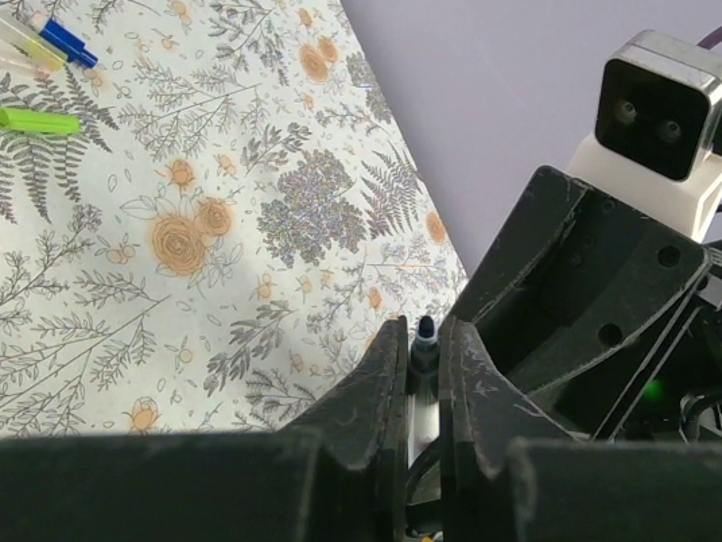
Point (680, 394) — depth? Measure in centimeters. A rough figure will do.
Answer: ~28 cm.
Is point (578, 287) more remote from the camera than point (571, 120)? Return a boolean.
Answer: False
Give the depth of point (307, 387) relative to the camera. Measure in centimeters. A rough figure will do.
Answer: ~47 cm.
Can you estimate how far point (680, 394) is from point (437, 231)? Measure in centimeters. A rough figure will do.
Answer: ~45 cm.
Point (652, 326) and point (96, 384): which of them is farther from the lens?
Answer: Point (96, 384).
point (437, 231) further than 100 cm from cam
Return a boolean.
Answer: False
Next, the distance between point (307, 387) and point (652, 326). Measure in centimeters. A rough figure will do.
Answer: ~33 cm.
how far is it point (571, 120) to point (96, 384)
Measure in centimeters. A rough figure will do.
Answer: ~54 cm.
